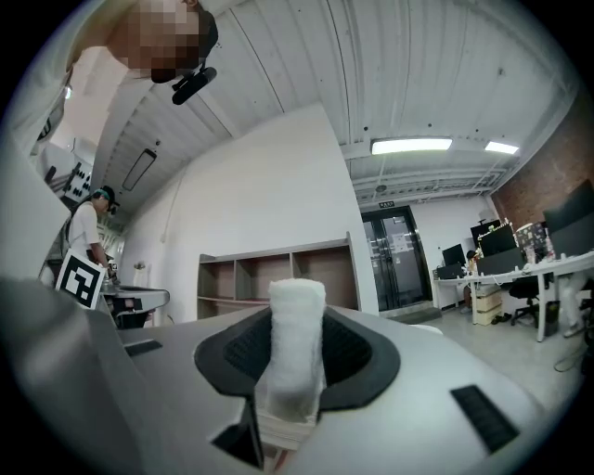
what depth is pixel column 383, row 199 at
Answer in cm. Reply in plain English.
Seen from the camera, pixel column 383, row 199 lies at a depth of 292.4 cm.
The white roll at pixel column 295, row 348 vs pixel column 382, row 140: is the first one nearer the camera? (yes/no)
Yes
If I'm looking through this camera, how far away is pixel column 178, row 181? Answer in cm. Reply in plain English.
The estimated depth of pixel column 178, row 181 from the camera is 150.3 cm.
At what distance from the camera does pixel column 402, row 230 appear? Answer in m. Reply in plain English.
Along the camera's viewing axis, pixel column 402, row 230 is 3.058 m out.
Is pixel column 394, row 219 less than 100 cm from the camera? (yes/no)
No
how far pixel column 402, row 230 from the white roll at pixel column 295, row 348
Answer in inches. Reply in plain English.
Measured in 3D, the distance from pixel column 402, row 230 to the white roll at pixel column 295, row 348 is 155.1 in.
